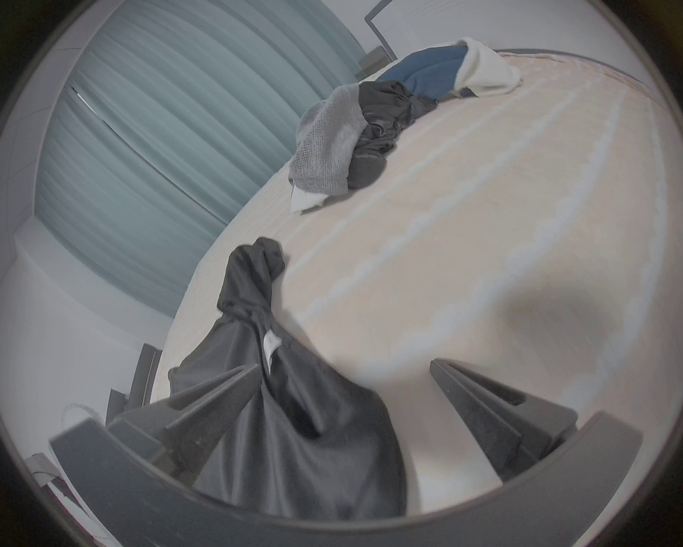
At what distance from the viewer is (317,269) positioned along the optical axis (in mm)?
192

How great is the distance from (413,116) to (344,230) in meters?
0.279

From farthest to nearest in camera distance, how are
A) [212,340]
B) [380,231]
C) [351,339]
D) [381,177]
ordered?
[212,340]
[381,177]
[380,231]
[351,339]

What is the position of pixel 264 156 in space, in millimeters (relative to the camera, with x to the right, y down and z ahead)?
(-557, -848, 1142)

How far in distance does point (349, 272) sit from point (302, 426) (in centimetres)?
12.5

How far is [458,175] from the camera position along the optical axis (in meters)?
0.141

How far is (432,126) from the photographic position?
21.5cm

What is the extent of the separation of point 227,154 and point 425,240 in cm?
151.6

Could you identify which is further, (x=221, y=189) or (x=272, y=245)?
(x=221, y=189)

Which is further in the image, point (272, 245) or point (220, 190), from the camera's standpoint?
point (220, 190)

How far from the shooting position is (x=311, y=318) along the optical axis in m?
0.160

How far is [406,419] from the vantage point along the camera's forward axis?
0.258 ft

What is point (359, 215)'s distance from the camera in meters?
0.199

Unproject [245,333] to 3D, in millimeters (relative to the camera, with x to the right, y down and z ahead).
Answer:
(-109, 68, 192)

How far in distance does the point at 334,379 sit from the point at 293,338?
5.2 centimetres

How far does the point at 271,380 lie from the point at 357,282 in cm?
11.0

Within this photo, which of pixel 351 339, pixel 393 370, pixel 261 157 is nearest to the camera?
pixel 393 370

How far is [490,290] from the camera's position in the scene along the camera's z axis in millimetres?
87

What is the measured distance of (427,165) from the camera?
17.5cm

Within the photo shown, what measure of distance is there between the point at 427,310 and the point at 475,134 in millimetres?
220

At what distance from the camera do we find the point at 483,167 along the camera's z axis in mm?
127

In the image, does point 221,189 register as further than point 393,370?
Yes

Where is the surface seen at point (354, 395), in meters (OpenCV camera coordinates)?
(0.008, 0.072, 0.096)
